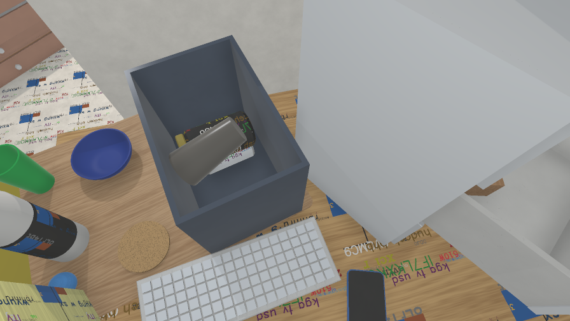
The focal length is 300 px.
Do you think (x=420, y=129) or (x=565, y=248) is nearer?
(x=420, y=129)

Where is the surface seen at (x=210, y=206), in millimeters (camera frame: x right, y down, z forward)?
(-101, 61, 400)

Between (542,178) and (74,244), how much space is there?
32.79 inches

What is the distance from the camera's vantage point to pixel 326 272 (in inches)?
21.76

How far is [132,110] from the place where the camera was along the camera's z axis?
3.704ft

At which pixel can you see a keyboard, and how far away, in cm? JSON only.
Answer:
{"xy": [242, 278], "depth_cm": 54.8}

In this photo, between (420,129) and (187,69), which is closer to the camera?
(420,129)

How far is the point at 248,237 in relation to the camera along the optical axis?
1.966 ft

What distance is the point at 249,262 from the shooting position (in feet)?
1.840

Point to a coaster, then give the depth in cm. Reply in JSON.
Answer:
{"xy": [144, 246], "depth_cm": 58.6}

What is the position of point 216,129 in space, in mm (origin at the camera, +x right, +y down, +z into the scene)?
(-108, -49, 467)

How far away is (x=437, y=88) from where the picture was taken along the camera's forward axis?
0.875 feet

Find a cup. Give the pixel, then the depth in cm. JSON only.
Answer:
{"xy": [207, 151], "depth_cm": 46.3}

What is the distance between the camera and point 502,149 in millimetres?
260

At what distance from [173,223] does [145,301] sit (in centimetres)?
14.9

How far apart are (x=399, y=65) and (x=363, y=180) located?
233 mm

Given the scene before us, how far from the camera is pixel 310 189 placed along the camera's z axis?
64.7 centimetres

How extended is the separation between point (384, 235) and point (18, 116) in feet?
6.190

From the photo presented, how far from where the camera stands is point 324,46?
0.340 m

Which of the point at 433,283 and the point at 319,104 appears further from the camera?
the point at 433,283
